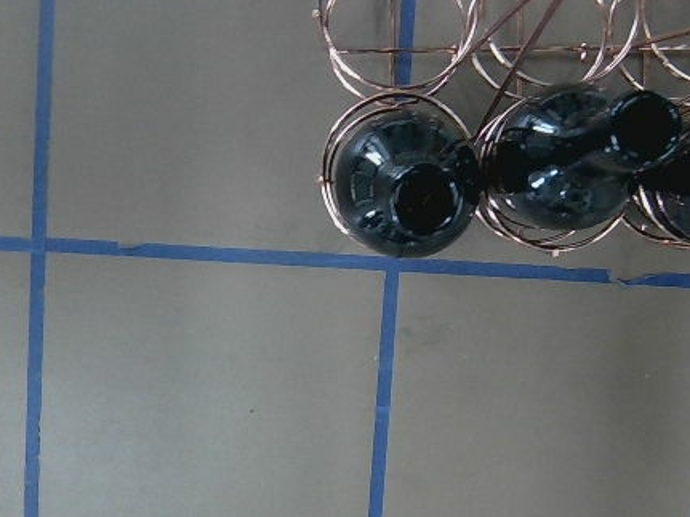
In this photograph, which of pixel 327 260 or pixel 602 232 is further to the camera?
pixel 327 260

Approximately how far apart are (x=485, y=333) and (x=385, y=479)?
12.7 cm

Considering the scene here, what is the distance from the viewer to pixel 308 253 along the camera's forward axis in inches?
20.30

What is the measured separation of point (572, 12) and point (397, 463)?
336 millimetres

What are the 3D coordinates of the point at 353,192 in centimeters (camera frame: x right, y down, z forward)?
(0.4, -3.1, 35.0)

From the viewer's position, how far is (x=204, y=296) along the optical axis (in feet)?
1.71

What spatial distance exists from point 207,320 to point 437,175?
302mm

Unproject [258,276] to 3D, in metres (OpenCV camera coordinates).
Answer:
(-0.060, 0.012, 0.518)

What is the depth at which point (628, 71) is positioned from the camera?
0.50 metres

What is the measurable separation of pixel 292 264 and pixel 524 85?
20.2 cm

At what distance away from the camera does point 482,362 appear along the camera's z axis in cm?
51.5

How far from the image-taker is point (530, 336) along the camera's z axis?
51.3cm

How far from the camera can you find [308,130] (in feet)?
1.67

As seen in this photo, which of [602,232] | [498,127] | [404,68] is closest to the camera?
[498,127]

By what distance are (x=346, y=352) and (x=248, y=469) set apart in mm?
109

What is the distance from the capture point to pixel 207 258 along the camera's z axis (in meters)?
0.52

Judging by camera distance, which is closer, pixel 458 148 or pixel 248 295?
pixel 458 148

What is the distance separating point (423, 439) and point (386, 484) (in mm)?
42

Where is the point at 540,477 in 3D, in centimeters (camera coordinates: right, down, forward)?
(14.0, 15.7, 51.9)

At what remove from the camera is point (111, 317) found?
1.721 ft

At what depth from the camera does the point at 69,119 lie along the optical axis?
517mm

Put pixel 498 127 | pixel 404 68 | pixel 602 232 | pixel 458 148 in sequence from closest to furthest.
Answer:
pixel 458 148 → pixel 498 127 → pixel 602 232 → pixel 404 68
